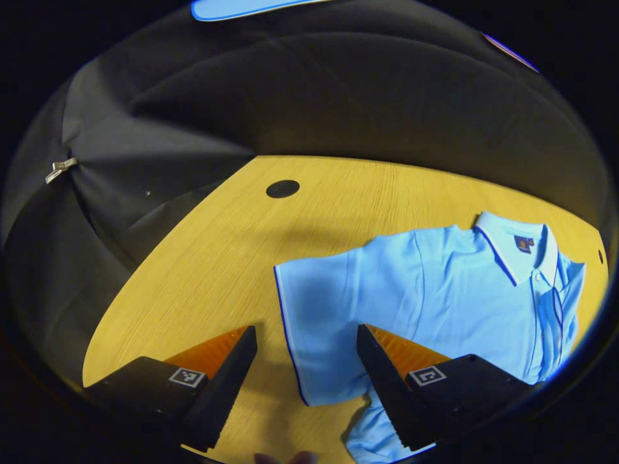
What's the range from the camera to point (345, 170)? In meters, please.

0.32 meters

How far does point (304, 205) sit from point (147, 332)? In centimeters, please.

28 centimeters

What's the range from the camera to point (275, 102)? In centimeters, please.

25 centimeters

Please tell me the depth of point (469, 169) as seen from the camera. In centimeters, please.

26 centimeters

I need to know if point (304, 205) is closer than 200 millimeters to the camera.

no

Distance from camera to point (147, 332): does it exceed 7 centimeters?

yes

